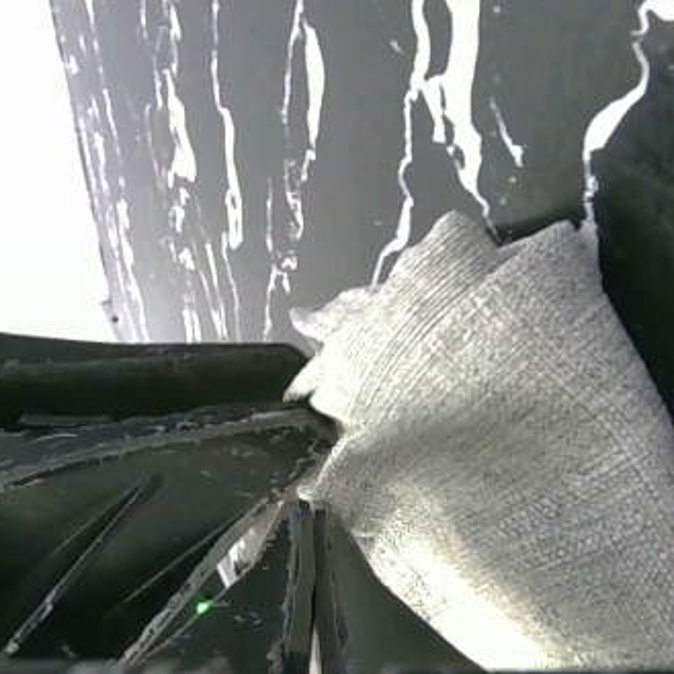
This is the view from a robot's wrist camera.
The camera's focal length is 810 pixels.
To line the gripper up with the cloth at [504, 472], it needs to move 2.8 cm to the right.
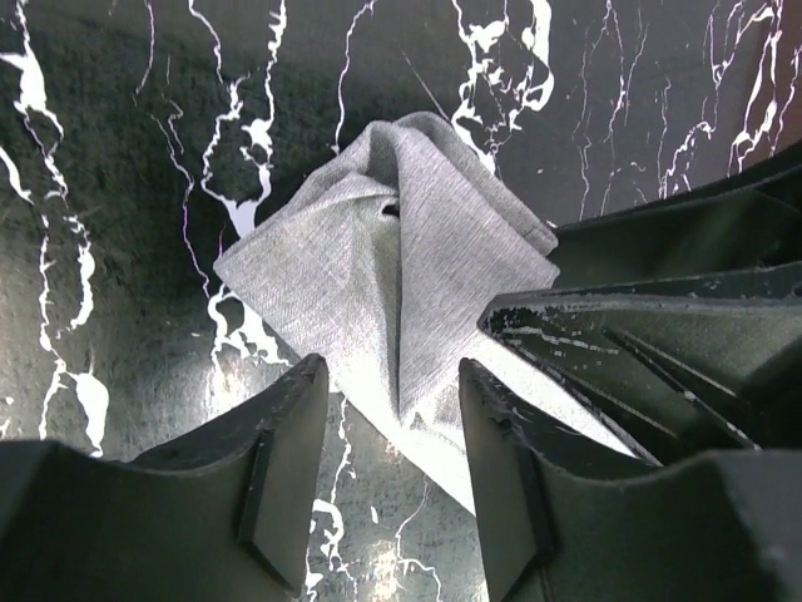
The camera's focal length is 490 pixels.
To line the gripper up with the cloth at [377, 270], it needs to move 0.7 cm to the left.
